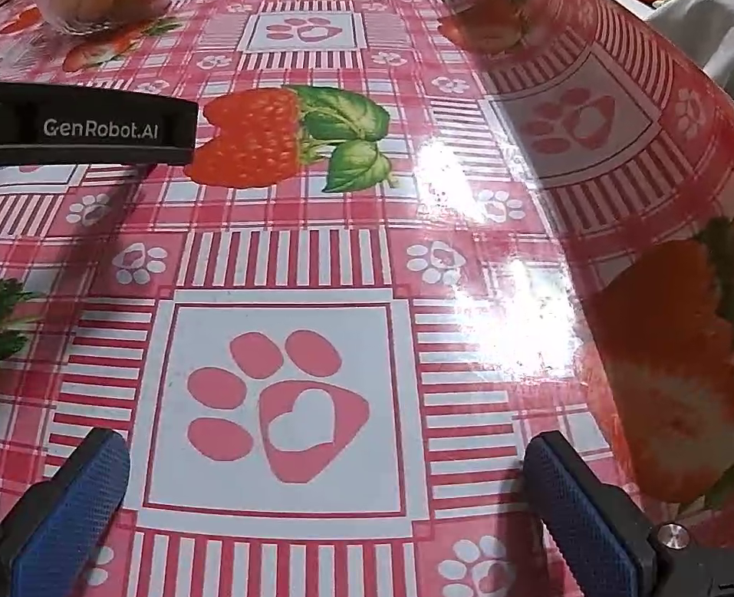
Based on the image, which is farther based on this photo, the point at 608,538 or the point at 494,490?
the point at 494,490

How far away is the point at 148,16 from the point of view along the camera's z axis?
0.886ft

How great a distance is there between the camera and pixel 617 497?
3.07 inches

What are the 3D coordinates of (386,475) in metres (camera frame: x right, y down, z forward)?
(0.005, 0.043, 0.109)

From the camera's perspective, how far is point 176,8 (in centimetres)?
28.7

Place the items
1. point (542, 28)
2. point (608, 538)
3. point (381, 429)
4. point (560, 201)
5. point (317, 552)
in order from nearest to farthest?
1. point (608, 538)
2. point (317, 552)
3. point (381, 429)
4. point (560, 201)
5. point (542, 28)

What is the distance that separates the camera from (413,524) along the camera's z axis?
0.336 ft

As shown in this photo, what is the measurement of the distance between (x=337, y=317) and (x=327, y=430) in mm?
34

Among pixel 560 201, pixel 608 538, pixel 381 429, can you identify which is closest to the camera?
pixel 608 538

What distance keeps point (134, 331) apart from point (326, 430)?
0.209ft

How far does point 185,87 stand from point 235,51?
0.050 meters

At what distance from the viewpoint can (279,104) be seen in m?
0.201

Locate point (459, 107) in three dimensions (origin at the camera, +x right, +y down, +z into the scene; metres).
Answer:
(0.045, -0.090, 0.210)

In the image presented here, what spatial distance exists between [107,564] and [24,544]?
3.7 centimetres

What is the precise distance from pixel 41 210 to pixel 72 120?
0.089 meters

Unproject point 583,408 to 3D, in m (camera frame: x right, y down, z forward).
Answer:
(0.062, 0.031, 0.122)

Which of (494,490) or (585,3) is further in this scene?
(585,3)

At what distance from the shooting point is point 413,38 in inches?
10.22

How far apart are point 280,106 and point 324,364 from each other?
132 mm

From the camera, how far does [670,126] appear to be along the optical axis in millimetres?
143

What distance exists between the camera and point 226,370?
12.3 cm

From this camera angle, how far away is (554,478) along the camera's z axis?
0.093 metres
